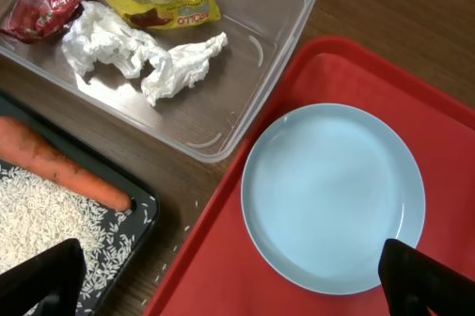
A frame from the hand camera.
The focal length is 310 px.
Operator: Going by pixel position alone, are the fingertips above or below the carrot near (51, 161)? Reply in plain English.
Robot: The fingertips appear below the carrot near (51, 161) in the picture.
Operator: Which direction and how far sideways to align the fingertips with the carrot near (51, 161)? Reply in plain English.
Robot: To line the gripper up with the carrot near (51, 161), it needs to move 17.0 cm left.
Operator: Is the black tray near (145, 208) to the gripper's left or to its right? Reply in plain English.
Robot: With respect to the fingers, the black tray near (145, 208) is located on the left.
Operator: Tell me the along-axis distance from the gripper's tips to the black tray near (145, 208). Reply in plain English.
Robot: The remaining forward travel before the fingers are even with the black tray near (145, 208) is 17.5 cm.
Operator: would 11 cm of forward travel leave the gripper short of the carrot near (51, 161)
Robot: Yes.
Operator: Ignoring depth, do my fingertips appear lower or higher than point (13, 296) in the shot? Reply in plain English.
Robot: The fingertips are higher in the shot.
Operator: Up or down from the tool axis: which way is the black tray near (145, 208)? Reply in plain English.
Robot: For pointing at the black tray near (145, 208), the required vertical shift in the gripper's frame is down.
